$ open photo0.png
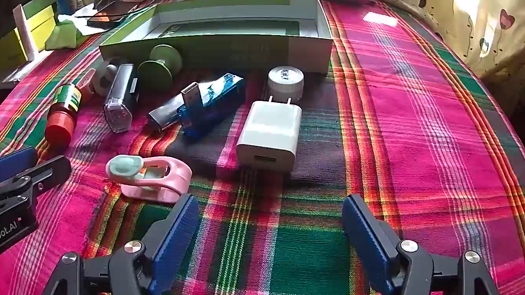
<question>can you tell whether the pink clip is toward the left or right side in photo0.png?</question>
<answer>left</answer>
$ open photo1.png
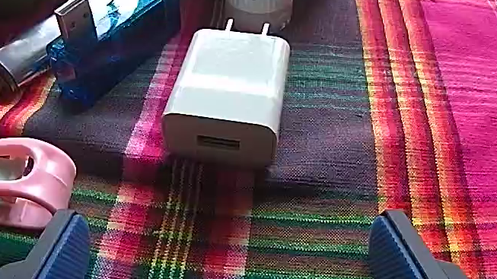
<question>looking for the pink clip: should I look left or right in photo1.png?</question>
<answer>left</answer>
